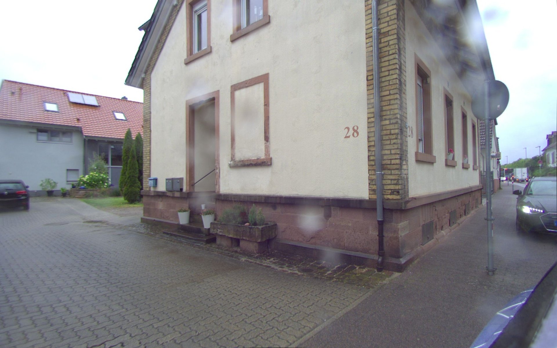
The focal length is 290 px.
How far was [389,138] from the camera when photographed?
4.79 metres

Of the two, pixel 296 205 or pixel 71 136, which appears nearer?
pixel 296 205

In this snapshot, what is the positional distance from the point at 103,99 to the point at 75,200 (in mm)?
15878

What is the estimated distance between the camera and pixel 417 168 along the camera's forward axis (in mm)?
5537

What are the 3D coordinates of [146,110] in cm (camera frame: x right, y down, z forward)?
(-470, -213, 1057)

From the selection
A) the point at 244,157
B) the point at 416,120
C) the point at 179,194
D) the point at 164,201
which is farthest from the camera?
the point at 164,201

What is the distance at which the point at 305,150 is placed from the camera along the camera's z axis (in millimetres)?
5959

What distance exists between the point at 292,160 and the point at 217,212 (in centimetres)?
270

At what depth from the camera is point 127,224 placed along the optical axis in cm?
1037

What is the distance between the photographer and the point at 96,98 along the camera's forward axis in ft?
98.6

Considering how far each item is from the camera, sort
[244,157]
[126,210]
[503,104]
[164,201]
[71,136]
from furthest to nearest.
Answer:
1. [71,136]
2. [126,210]
3. [164,201]
4. [244,157]
5. [503,104]

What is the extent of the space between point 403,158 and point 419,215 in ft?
4.29

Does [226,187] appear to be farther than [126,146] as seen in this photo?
No

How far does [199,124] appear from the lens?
29.9 feet

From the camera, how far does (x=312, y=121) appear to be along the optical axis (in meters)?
5.85

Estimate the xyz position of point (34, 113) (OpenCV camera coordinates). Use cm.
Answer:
(-1962, -449, 2357)

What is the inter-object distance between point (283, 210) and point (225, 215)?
1388 mm

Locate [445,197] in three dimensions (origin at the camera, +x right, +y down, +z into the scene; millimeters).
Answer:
(4212, 641, 7103)

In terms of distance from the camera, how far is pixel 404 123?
192 inches

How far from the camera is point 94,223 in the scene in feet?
35.8

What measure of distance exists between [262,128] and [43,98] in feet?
94.0

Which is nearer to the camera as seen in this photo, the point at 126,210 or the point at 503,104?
the point at 503,104

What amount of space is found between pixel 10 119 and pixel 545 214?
3040cm
